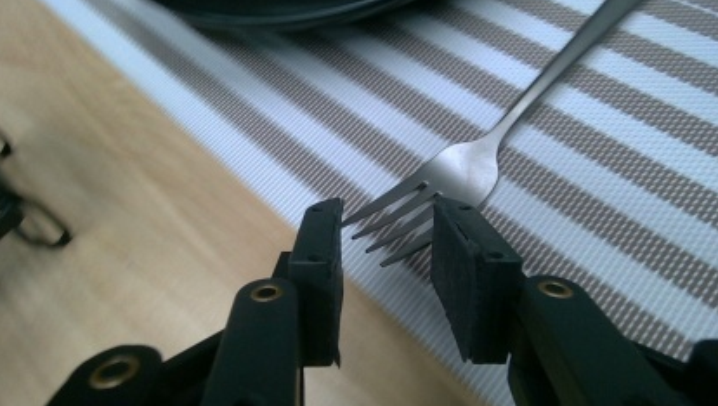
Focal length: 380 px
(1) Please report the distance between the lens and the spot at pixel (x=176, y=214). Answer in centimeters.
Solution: about 14.2 cm
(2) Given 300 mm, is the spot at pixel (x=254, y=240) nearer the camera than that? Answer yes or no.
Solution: yes
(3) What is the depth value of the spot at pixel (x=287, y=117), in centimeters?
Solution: about 15.2 cm
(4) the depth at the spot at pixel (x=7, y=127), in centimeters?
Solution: about 17.5 cm
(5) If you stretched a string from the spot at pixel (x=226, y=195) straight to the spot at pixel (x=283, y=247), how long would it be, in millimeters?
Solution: about 32 mm
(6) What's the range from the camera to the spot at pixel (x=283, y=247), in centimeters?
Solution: about 13.1 cm
